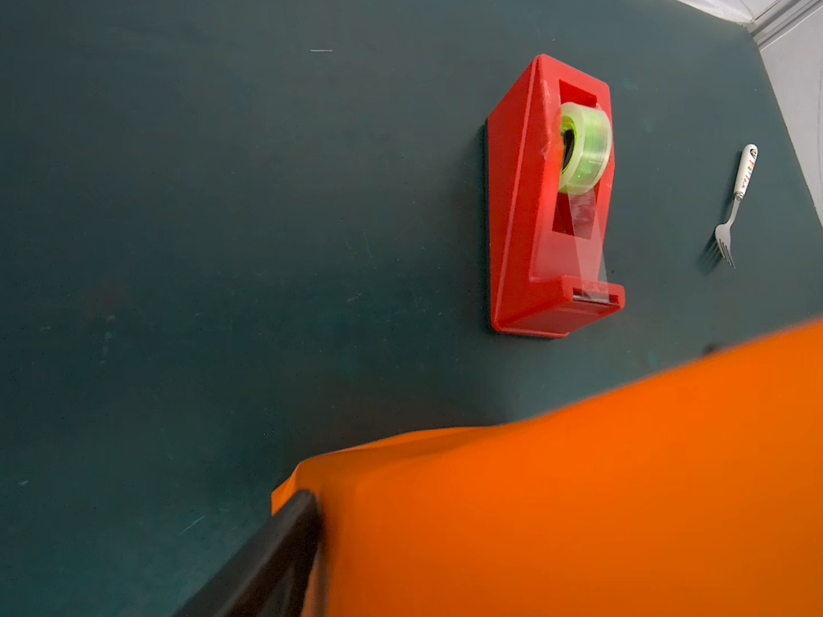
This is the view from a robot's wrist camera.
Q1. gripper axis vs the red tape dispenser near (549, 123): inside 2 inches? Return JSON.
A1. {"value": false}

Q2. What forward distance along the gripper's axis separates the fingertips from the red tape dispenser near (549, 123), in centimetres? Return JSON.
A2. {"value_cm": 17.4}

